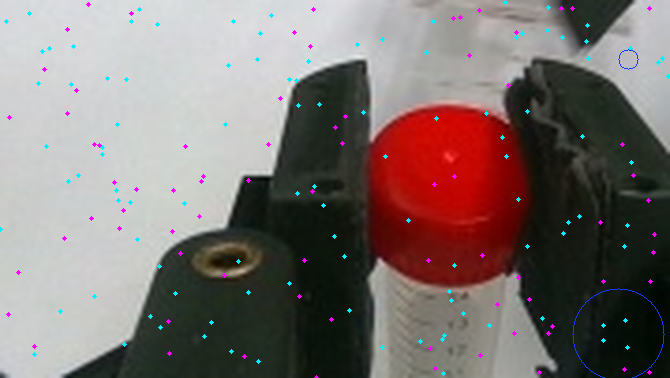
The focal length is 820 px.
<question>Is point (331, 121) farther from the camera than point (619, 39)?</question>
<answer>Nope.</answer>
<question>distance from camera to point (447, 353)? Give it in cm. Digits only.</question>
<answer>10.1</answer>
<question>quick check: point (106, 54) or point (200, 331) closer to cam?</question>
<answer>point (200, 331)</answer>
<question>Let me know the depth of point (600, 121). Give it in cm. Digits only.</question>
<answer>8.3</answer>
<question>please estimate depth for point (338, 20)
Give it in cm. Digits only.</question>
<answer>40.1</answer>
